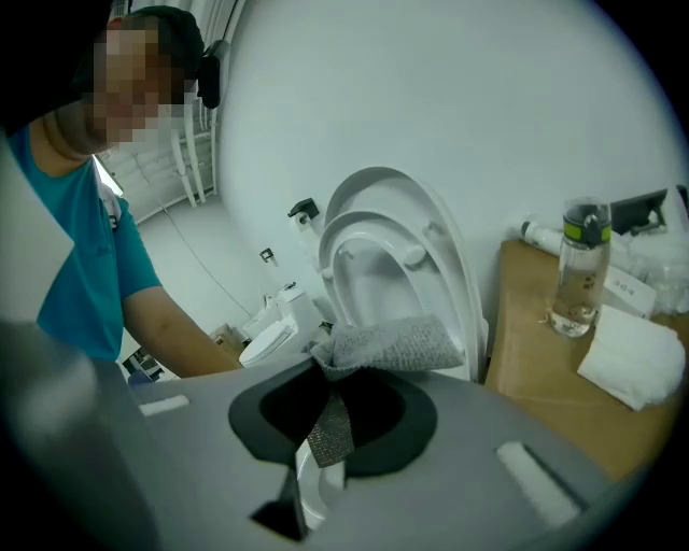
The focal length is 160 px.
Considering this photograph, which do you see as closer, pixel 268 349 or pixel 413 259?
pixel 413 259

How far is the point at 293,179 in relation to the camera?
33.80 inches

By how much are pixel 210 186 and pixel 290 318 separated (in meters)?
2.75

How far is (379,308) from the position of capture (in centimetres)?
47.2

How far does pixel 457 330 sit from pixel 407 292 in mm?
158

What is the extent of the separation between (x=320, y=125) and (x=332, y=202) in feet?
1.51

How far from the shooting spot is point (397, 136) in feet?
1.33

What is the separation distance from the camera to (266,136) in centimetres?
79.2

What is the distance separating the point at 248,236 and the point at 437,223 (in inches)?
97.54

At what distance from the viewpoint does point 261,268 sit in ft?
8.83

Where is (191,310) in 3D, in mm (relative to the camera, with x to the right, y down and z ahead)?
(-2390, 620, 2020)

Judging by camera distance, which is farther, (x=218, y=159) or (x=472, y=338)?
(x=218, y=159)

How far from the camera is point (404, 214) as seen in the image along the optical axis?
12.09 inches

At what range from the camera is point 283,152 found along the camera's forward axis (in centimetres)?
78.2

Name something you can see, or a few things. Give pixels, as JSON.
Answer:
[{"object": "white packet", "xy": [627, 288]}]

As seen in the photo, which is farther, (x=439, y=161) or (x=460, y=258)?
(x=439, y=161)

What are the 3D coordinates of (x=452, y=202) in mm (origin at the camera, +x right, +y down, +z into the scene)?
(335, -207, 412)

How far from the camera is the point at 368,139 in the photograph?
0.47 meters
